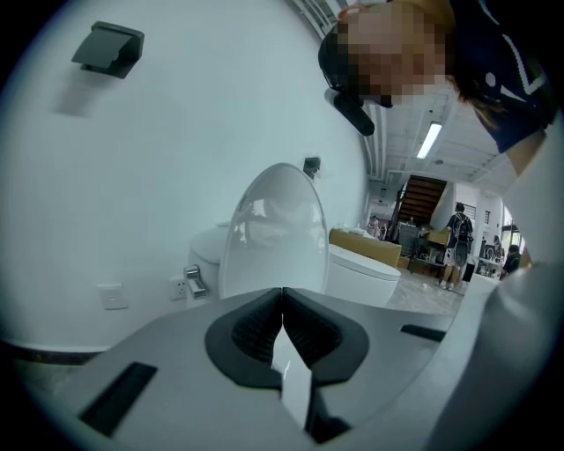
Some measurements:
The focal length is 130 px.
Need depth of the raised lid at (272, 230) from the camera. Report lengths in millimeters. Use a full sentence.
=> The picture puts the raised lid at (272, 230) at a depth of 285 millimetres.
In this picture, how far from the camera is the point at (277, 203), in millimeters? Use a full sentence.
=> From where the picture was taken, the point at (277, 203) is about 293 millimetres away.
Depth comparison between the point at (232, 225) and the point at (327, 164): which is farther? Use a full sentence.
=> Depth comparison of the point at (232, 225) and the point at (327, 164): the farther is the point at (327, 164).
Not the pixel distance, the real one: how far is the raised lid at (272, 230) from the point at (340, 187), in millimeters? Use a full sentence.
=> distance from the raised lid at (272, 230) to the point at (340, 187) is roughly 1624 millimetres
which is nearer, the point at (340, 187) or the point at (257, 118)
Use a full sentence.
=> Of the point at (340, 187) and the point at (257, 118), the shallower in depth is the point at (257, 118).
